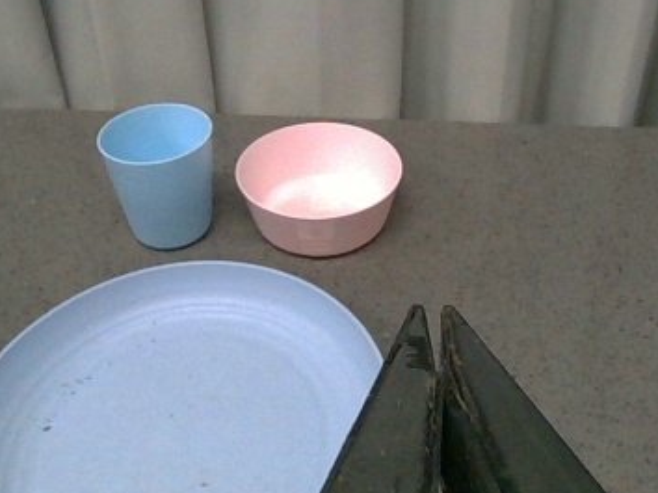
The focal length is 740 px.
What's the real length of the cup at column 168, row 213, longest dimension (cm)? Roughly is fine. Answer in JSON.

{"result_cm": 10}

